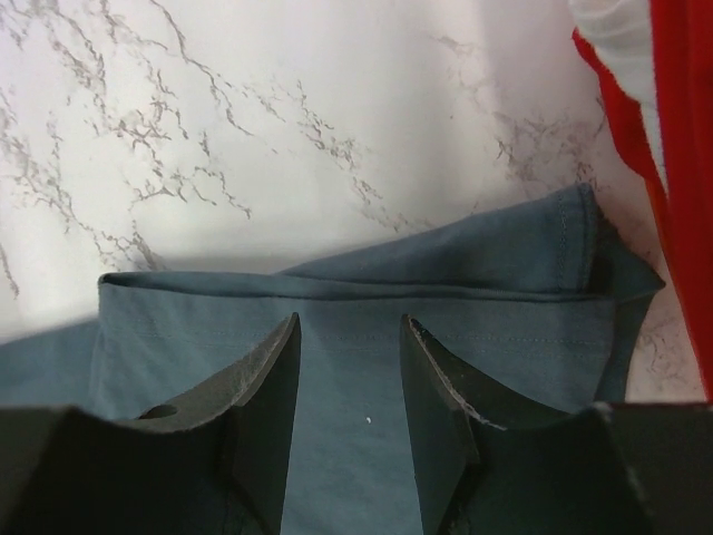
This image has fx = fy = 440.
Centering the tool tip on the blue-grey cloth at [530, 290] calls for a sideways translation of 6 cm right.
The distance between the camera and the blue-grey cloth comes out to 15 cm.
